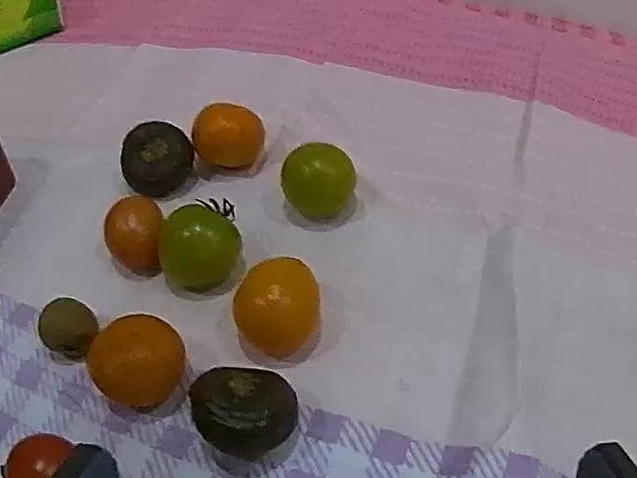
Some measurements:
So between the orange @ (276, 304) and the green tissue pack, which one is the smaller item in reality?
The orange
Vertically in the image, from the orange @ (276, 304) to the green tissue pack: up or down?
Up
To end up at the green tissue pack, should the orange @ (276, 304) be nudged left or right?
Left
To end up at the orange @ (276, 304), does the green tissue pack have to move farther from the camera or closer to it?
Closer
